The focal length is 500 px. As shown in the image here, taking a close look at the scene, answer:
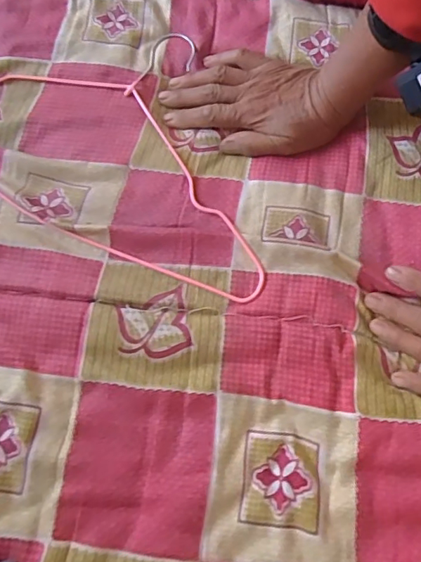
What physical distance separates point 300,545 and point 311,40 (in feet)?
1.344

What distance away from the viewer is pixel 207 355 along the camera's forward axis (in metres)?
0.397

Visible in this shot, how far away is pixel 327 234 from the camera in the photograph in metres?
0.409

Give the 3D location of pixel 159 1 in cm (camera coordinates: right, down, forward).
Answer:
(-5.3, -28.0, 45.4)

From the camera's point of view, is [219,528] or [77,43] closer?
[219,528]

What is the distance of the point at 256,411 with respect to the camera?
389 millimetres

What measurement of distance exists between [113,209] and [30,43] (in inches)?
7.41

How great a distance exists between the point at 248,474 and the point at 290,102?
291 millimetres

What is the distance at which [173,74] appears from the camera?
45.2 cm

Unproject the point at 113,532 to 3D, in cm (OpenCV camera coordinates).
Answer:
(-6.3, 16.0, 37.9)

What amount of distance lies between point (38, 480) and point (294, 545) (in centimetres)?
17.8

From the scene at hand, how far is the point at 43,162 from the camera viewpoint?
0.427 metres

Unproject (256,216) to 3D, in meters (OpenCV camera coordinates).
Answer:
(0.039, -0.057, 0.412)

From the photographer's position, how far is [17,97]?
1.447 ft

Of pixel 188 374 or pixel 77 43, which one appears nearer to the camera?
pixel 188 374

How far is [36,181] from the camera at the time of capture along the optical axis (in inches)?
16.88

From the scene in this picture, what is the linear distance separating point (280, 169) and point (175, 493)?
256 mm

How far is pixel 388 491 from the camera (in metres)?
0.369

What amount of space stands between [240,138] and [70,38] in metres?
0.192

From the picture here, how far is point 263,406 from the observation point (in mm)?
388
